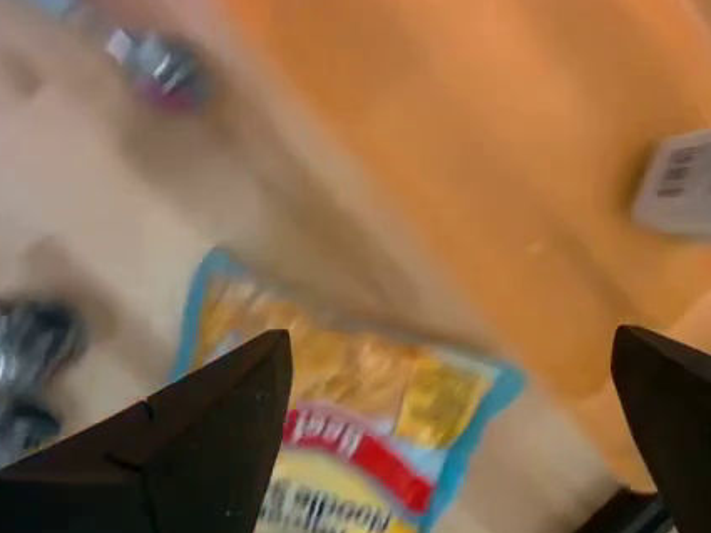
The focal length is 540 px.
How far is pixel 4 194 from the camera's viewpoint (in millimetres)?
244

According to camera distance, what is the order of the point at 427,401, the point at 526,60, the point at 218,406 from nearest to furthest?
the point at 218,406 < the point at 427,401 < the point at 526,60

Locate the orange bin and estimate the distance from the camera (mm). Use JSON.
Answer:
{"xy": [551, 152], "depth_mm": 252}

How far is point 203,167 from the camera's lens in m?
0.25

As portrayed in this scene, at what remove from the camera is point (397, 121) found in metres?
0.25

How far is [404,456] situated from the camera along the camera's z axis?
0.22 meters

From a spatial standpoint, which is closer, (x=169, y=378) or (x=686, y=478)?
(x=686, y=478)

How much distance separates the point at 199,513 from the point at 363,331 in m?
0.16

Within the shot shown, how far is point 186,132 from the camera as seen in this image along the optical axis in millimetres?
245

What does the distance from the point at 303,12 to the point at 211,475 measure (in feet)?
0.71

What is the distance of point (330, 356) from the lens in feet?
0.73

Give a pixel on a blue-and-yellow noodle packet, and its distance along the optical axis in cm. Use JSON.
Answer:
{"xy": [333, 388], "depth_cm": 21.9}

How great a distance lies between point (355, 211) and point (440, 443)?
4.27 inches

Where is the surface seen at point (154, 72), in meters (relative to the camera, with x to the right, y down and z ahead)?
(-0.081, -0.079, 0.230)

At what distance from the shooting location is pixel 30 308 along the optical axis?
24.5 centimetres

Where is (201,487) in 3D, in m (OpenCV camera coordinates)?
(-0.020, 0.029, 0.074)

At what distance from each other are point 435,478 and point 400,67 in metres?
0.18

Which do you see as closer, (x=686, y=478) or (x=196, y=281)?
(x=686, y=478)

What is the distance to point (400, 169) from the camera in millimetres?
250
